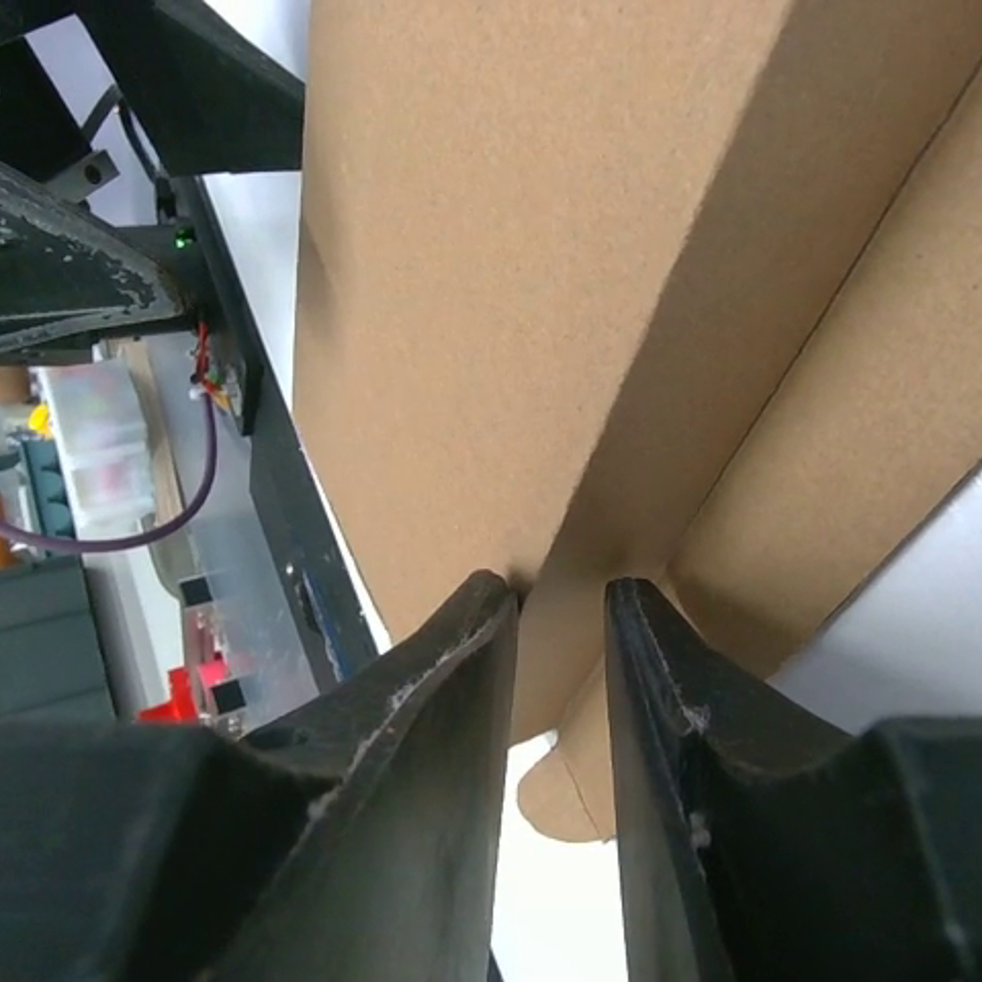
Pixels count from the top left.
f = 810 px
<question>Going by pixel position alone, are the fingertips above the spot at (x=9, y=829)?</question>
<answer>Yes</answer>
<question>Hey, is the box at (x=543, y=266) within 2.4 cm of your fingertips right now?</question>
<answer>No</answer>
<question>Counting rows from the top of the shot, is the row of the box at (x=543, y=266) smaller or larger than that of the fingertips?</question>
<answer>Smaller</answer>
